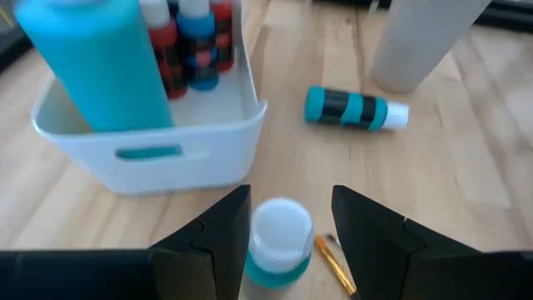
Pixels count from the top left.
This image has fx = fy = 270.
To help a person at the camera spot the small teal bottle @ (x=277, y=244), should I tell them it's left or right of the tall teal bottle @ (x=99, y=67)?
right
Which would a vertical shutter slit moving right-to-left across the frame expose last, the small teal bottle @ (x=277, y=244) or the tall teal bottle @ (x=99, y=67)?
the tall teal bottle
